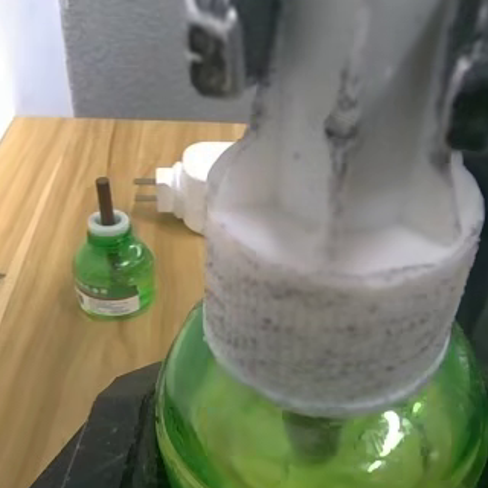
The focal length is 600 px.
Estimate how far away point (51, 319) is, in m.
0.322
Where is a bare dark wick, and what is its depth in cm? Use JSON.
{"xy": [105, 202], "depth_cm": 28.7}
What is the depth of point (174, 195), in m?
0.376
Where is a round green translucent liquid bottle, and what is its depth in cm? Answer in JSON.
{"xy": [319, 473], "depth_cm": 6.3}
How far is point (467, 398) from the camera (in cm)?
6.9
